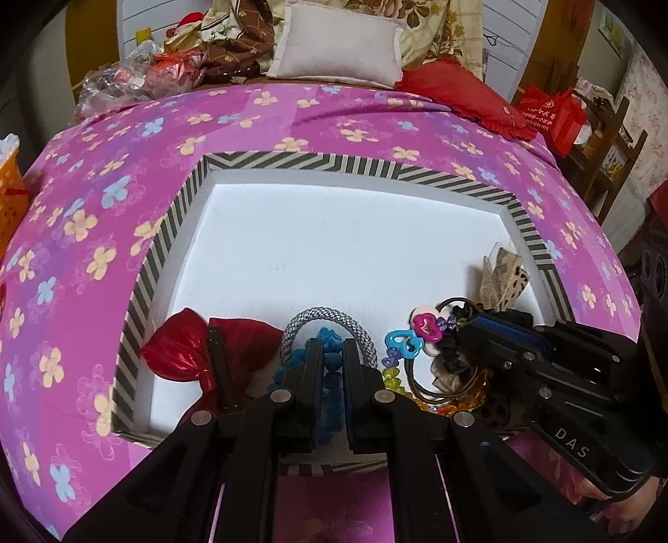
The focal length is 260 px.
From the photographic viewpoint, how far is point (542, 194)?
1.095 ft

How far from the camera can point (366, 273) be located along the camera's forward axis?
0.18 metres

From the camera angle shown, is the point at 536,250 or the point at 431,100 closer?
the point at 536,250

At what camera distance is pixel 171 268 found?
152mm

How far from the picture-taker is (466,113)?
0.46 meters

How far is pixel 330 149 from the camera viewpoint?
27.7 centimetres

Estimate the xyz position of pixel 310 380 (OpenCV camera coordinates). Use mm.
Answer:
(-8, 36, 87)

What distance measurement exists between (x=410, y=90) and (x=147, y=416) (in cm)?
79.7

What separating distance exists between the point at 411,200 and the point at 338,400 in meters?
0.20

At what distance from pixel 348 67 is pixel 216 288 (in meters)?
0.72

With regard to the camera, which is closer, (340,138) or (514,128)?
(340,138)

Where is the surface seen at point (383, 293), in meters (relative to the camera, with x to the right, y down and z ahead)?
(0.035, 0.008, 0.177)

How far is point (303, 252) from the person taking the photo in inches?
7.34

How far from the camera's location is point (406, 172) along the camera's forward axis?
0.22 m

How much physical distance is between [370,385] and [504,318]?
10.7cm

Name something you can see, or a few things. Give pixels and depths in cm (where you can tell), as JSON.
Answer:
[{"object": "red pouch", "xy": [183, 353], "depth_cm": 11.4}, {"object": "red cushion", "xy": [463, 94], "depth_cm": 46.6}, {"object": "grey woven bangle", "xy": [334, 320]}, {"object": "box", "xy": [317, 164], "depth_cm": 20.9}, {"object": "white pillow", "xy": [338, 46]}]

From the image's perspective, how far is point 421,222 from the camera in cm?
22.1

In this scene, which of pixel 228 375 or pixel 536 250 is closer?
pixel 228 375
